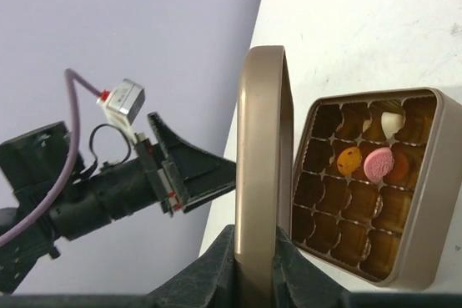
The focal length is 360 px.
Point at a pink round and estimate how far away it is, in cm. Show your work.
Pixel: (379, 160)
Opposite edges: (366, 175), (391, 151)
Size in pixels = sqrt((391 - 366)^2 + (175 - 151)^2) = 35 px
True size ≈ 3.5 cm
Distance = focal length * true size / size in pixels = 360 * 3.5 / 35 = 36.0 cm
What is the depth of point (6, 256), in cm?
34.2
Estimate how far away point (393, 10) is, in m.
0.452
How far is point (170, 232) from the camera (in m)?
0.783
